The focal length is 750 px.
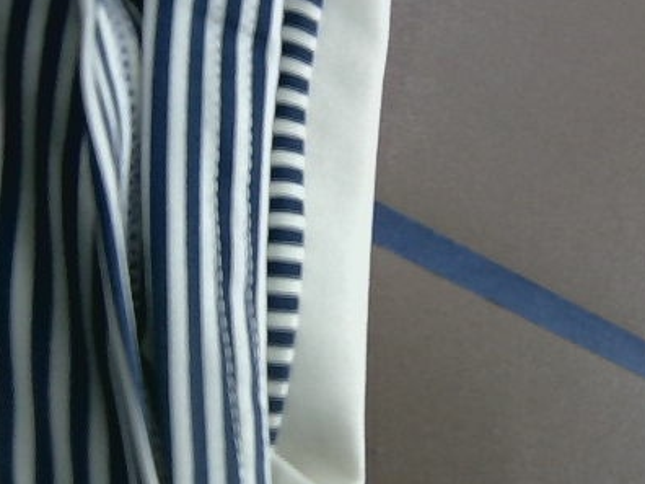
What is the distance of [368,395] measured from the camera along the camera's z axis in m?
0.17

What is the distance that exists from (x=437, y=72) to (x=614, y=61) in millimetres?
64

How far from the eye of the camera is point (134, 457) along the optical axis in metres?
0.13

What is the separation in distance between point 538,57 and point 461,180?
0.05m

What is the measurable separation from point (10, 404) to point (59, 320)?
0.051 ft

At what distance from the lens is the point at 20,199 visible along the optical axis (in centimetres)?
13.4

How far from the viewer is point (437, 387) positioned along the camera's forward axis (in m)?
0.17

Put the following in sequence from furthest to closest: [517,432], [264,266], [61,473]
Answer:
[517,432] → [264,266] → [61,473]

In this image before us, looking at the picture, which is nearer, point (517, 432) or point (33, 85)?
point (33, 85)

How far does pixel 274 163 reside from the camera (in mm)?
156

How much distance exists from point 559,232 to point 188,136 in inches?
4.19

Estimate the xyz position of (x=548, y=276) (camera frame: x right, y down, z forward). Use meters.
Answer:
(0.059, 0.009, 0.194)

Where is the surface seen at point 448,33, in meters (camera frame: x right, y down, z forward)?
(0.033, -0.054, 0.196)

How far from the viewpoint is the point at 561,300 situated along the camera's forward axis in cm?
19.3

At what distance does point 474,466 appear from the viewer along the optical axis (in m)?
0.17

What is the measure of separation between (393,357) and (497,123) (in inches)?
2.76

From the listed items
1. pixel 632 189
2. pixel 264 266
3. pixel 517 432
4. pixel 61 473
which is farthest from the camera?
pixel 632 189

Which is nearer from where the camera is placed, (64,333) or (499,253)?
(64,333)

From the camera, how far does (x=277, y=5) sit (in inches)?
6.08

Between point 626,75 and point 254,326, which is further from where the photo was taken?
point 626,75

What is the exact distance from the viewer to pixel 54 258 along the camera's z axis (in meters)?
0.13

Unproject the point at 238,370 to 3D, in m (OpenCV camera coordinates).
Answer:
(-0.015, 0.024, 0.138)
